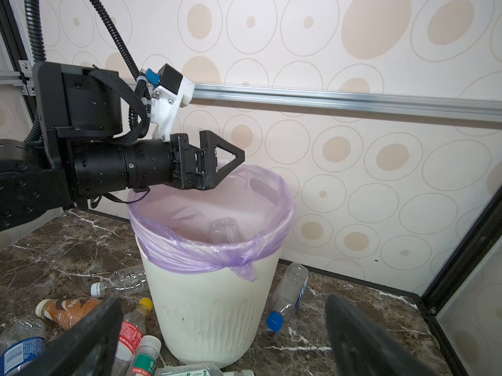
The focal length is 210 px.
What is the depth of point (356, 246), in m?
0.569
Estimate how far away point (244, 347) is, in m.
0.390
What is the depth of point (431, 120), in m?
0.409
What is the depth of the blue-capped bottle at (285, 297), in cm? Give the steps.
True size ≈ 16.3 cm
Edges: (271, 329), (301, 265)
Apparent size = √((301 - 271)² + (329 - 265)²) = 71 px
Distance = focal length × true size / apparent size = 210 × 16.3 / 71 = 48.2 cm
